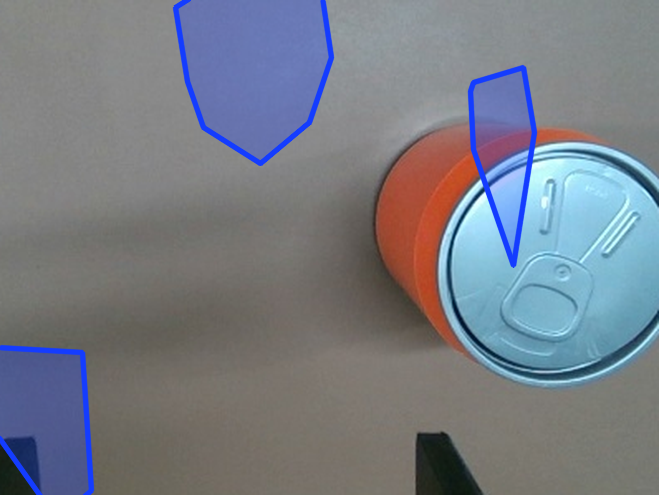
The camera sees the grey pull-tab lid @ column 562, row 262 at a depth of 43.5 centimetres.
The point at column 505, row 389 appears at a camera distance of 68.2 centimetres.
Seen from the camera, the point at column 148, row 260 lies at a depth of 62.1 centimetres.
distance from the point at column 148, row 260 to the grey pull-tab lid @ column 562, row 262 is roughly 37.9 centimetres
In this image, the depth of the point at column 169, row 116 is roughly 59.2 centimetres.
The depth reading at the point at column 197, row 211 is 61.5 centimetres.
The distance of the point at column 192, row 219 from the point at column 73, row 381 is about 21.1 centimetres.
